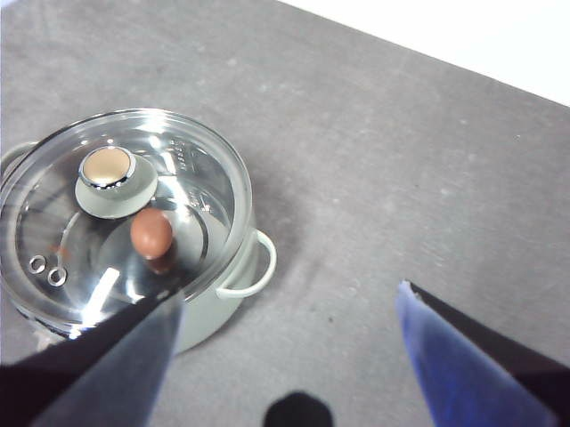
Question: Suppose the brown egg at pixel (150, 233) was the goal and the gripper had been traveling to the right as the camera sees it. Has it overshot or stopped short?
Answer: Overshot

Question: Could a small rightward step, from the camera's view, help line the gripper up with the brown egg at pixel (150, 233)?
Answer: No

